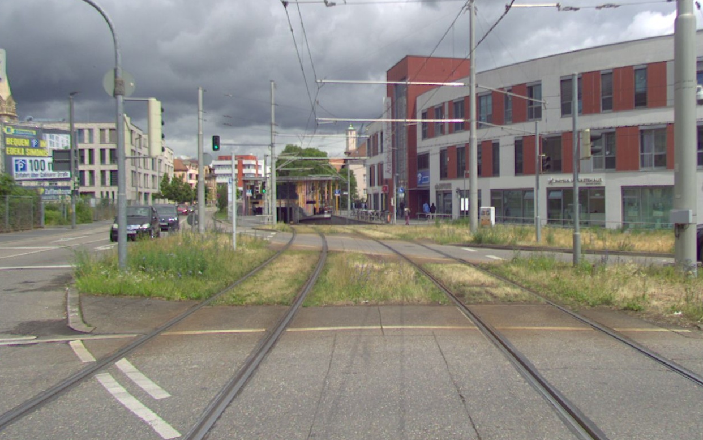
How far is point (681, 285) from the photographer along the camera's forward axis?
9.81 m

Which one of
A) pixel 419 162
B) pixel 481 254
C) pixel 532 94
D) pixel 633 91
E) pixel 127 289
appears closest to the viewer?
pixel 127 289

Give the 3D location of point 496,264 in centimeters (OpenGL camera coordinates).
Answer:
(443, -131, -1711)

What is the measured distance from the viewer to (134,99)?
37.5ft

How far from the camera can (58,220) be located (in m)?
41.3

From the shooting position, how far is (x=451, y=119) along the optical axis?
164ft

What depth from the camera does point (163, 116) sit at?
11.6 meters

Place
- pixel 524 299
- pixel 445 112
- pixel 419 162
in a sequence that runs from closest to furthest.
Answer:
pixel 524 299 < pixel 445 112 < pixel 419 162

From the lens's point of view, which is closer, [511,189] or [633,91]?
[633,91]

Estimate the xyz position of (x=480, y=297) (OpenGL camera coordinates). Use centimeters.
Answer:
(244, -141, -1061)

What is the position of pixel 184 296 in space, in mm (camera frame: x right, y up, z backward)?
(-2759, -1231, -9544)

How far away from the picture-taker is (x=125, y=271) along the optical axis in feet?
36.5

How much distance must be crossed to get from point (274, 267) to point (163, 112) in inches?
252

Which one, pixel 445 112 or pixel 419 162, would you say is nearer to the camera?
pixel 445 112

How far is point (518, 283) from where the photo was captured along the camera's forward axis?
12.0m

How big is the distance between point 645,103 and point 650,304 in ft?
108

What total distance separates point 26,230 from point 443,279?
2978 centimetres

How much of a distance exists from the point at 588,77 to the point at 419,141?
2069cm

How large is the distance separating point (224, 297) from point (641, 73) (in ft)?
116

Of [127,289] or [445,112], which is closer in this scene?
[127,289]

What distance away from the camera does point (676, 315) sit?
26.4 ft

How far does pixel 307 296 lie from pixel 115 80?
5.63 m

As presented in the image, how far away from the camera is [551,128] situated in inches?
1616
